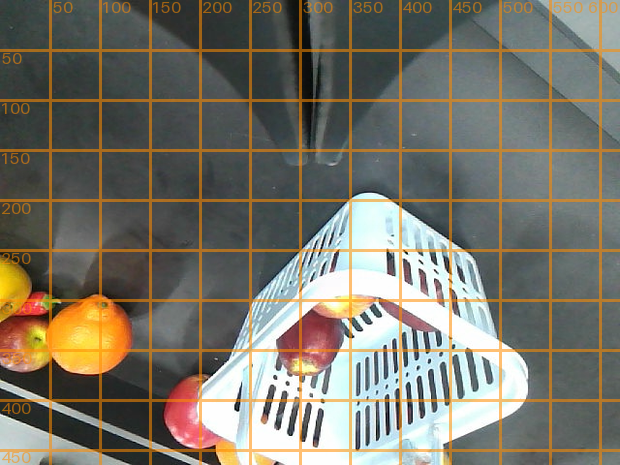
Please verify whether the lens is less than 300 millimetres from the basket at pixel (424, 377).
No.

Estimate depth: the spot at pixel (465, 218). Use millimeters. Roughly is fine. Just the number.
445

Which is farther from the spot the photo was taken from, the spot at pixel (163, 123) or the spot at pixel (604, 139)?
spot at pixel (163, 123)

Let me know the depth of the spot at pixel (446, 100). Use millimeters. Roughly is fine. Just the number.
376

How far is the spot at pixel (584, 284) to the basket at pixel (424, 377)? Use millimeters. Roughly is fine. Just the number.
182

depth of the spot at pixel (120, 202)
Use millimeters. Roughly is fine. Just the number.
506

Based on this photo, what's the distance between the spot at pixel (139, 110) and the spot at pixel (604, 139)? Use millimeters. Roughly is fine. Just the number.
383

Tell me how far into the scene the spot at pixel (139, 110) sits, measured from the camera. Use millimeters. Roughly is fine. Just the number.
429

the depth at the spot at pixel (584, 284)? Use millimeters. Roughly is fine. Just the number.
476

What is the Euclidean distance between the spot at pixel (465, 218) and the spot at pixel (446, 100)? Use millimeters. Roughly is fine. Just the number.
118

